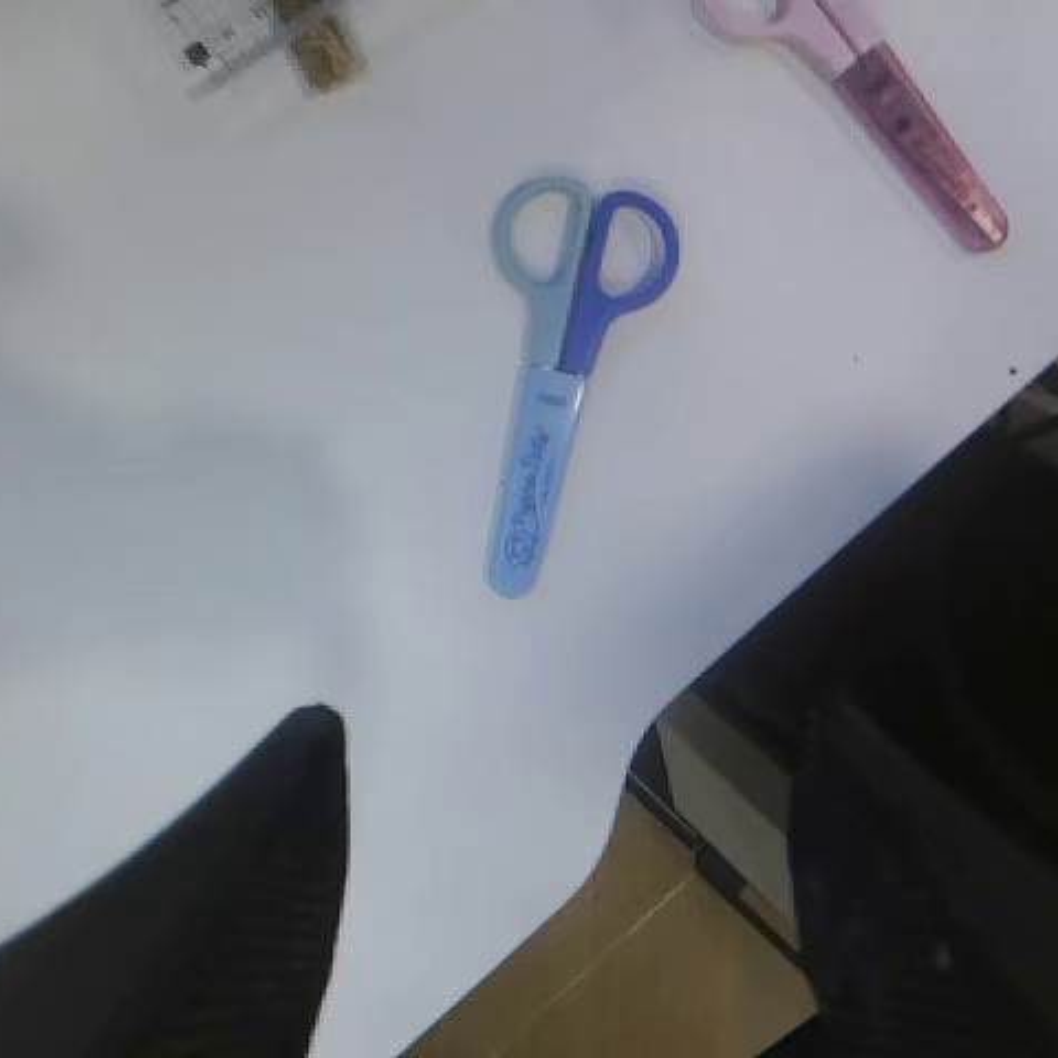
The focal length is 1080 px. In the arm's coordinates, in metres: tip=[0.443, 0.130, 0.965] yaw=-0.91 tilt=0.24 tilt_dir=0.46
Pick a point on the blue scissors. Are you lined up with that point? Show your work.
Blue scissors: at (571, 307)
Going straight down, the gripper lands at: (529, 515)
Gap right in the picture ≈ 0.012 m
Gap up in the picture ≈ 0.059 m
Picture right, in the arm's axes = (cos(yaw), sin(yaw)) = (cos(-0.91), sin(-0.91)) = (0.614, -0.790)
Picture up, in the arm's axes = (-sin(yaw), cos(yaw)) = (0.790, 0.614)
Move = gap right × picture right + gap up × picture up = 0.012 × (0.614, -0.790) + 0.059 × (0.790, 0.614) = (0.054, 0.027) m
Goal = tip + move = (0.443, 0.130) + (0.054, 0.027) = (0.497, 0.157) m
Distance to move = √(0.054² + 0.027²) = 0.060 m
Lined up (within 0.02 m)? 0.060 ≥ 0.02, so no
